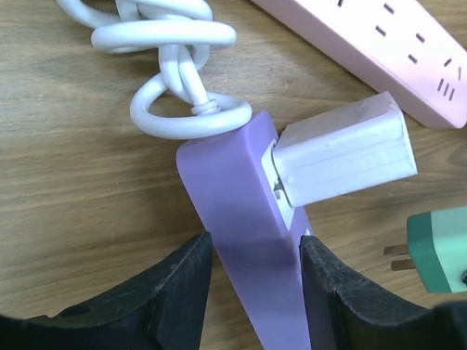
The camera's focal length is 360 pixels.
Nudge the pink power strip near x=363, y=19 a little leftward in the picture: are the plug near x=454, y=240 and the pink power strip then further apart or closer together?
Further apart.
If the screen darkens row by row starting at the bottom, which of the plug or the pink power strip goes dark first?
The plug.
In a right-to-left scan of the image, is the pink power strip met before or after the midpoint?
Before.
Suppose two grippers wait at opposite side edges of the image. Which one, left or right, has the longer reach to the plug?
Left.
